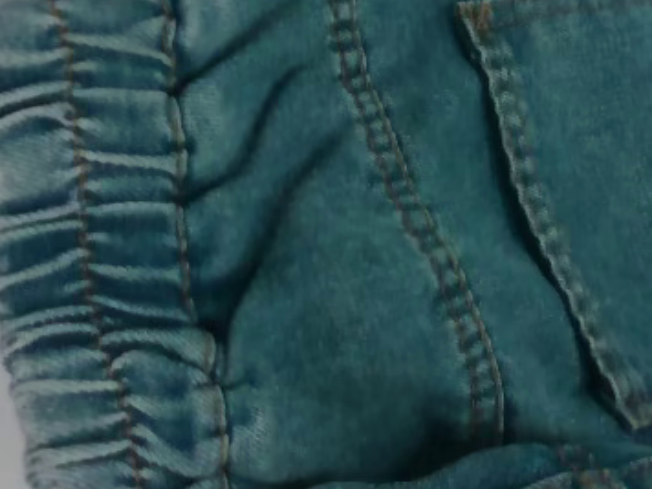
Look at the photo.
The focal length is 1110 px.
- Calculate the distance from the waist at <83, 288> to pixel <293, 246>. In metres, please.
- 0.04 m
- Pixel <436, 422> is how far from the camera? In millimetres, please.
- 228 mm
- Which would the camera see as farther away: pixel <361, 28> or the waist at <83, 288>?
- pixel <361, 28>
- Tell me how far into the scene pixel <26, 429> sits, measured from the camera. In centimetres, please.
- 20 cm
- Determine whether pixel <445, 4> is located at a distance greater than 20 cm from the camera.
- yes
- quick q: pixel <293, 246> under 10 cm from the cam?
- no
